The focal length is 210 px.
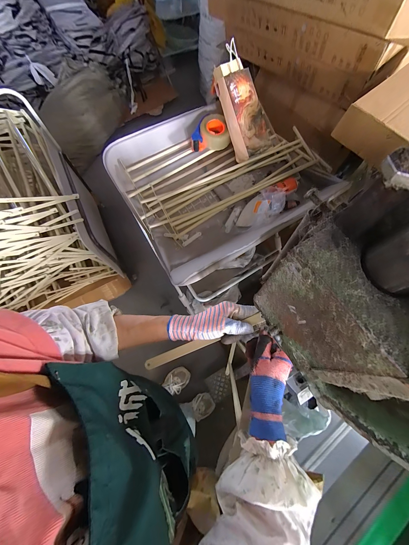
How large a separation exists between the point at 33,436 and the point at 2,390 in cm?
5.2

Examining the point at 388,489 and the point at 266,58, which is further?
the point at 266,58

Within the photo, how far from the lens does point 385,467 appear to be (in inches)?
22.29

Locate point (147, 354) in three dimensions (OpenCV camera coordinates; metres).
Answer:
(-0.382, 0.556, 1.479)

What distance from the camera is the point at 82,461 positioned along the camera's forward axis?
21.4 centimetres

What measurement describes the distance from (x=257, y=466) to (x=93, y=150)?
2.58 metres

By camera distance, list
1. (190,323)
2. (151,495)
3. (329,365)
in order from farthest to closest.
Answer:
(190,323)
(151,495)
(329,365)

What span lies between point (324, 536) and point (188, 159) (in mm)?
1294

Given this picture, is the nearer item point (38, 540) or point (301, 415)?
point (38, 540)

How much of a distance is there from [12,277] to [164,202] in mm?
880

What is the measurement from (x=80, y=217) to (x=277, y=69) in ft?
4.07

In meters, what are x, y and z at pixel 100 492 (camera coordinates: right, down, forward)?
(-0.088, 0.188, 0.189)

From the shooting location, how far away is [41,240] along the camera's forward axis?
3.109 ft

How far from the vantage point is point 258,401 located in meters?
0.31

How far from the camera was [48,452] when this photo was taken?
20.3 centimetres

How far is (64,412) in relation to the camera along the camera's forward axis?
0.766ft

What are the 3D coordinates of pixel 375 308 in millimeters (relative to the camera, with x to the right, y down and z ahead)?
(88, 18, 105)

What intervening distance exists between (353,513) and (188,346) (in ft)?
2.04

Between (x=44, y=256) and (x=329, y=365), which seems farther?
(x=44, y=256)

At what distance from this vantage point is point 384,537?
463 millimetres

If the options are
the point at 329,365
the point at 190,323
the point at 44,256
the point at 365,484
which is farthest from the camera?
the point at 44,256

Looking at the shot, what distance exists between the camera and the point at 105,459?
214 mm

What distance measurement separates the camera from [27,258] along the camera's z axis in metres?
1.02
